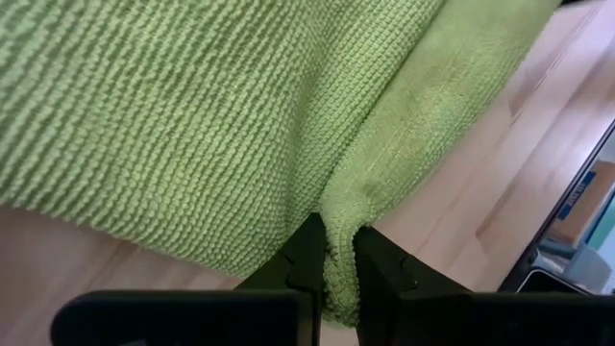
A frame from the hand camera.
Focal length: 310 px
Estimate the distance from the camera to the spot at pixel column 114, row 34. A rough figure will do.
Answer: 6 cm
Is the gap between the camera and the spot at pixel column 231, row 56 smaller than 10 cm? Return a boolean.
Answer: True
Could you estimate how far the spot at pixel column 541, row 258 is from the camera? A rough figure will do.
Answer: 25 cm
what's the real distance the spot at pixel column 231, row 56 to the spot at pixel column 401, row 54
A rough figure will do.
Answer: 6 cm
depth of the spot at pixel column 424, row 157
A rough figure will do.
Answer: 10 cm
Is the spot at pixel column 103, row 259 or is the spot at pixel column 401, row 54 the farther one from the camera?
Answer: The spot at pixel column 401, row 54
